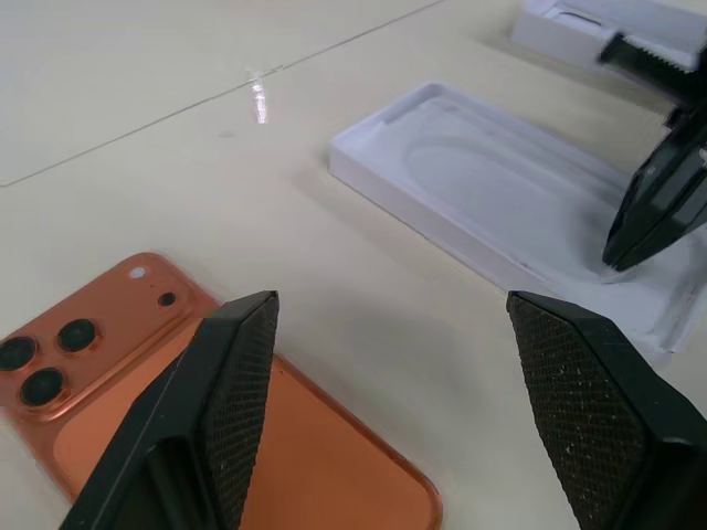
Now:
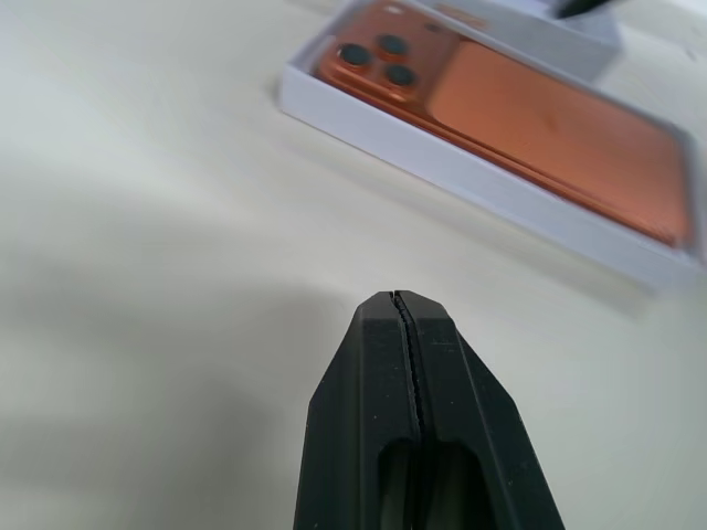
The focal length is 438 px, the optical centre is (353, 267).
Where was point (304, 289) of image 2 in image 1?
[540, 199]
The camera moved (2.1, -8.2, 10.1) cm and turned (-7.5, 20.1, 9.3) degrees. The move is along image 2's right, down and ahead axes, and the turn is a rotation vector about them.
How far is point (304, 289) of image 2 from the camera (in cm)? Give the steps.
Same point in image 1: (540, 199)
Lens distortion: small
Without the rotation = (540, 199) rotated by (7.5, -20.1, -9.3) degrees = (363, 130)
Disparity in y = 130 - 289 = -159 px
Pixels from centre = 130 - 267 = -137 px
Depth = (focal length * move down - pixels from centre * move ahead) / disparity = (438 * (-8.2) - (-137) * 10.1) / (-159) = (-3591.6 - (-1383.7)) / (-159) = -2207.9 / (-159) = 13.9 cm
